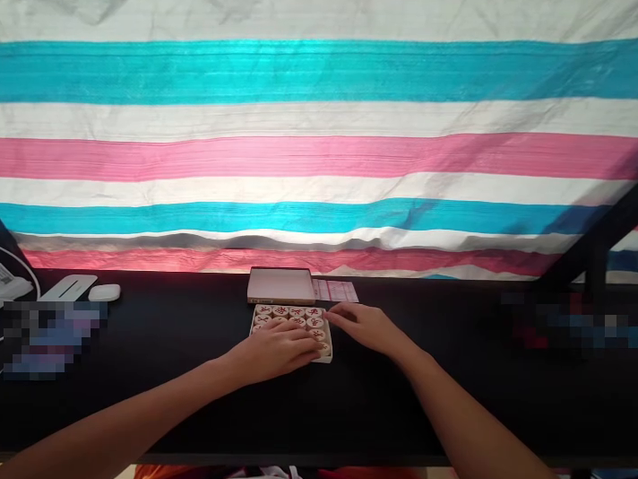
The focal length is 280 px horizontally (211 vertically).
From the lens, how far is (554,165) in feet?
1.73

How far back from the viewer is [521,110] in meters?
0.50

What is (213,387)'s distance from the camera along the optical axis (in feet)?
0.88

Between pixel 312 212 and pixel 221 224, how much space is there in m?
0.17

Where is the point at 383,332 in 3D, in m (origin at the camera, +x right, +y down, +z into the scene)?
(0.084, 0.167, 0.394)

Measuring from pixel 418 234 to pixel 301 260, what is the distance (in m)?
0.22

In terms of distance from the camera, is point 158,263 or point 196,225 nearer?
point 196,225

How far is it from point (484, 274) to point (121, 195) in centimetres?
77.5

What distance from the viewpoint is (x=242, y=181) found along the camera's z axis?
46.0 centimetres

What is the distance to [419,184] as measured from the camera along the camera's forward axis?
551 mm

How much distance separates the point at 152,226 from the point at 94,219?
0.10 m

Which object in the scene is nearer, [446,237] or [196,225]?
[196,225]

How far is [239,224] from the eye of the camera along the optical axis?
50.9 cm

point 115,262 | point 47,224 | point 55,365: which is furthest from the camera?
point 115,262

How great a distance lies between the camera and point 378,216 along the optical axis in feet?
1.86

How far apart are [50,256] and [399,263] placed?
0.73 meters

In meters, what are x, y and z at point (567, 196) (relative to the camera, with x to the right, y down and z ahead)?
(0.391, -0.085, 0.574)

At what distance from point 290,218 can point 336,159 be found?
5.61 inches

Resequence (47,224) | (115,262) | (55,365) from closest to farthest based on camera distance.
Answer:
1. (55,365)
2. (47,224)
3. (115,262)

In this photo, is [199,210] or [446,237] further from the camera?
[446,237]

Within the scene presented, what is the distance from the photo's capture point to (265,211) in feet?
1.64

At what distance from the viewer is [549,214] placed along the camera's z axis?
23.58 inches

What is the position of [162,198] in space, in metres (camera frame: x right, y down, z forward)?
(-0.256, -0.090, 0.437)
